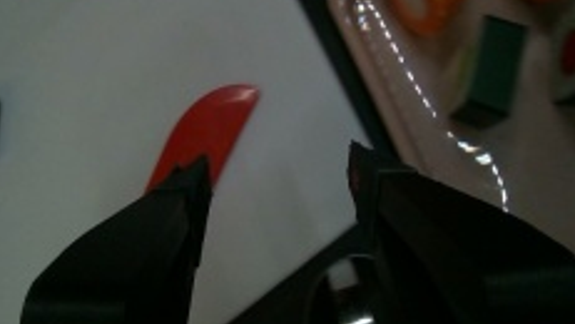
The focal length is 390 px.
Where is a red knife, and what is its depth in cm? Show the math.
Position in the image: (202, 133)
Edges: (174, 125), (230, 153)
Size in pixels = √((230 − 174)² + (153 − 125)²) = 63 px
Physical size ≈ 4.0 cm
Depth = focal length × physical size ÷ size in pixels = 390 × 4.0 ÷ 63 = 24.8 cm
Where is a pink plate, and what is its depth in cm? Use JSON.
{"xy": [426, 41], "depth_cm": 23.5}
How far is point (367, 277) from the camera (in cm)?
20.2
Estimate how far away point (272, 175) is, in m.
0.239
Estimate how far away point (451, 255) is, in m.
0.081
